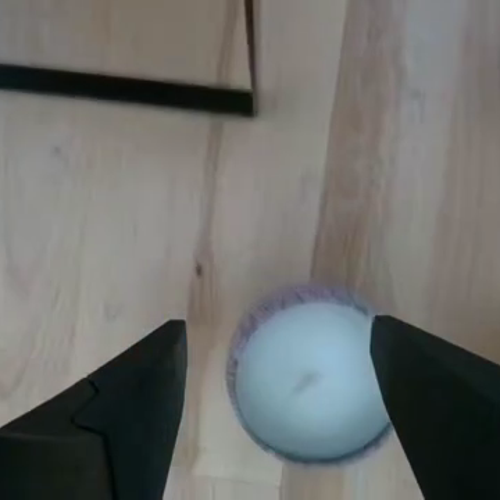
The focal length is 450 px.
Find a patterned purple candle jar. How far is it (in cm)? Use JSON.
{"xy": [303, 386], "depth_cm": 15.1}
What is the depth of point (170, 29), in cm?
17.9
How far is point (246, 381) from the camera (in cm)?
15.5
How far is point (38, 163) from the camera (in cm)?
18.6
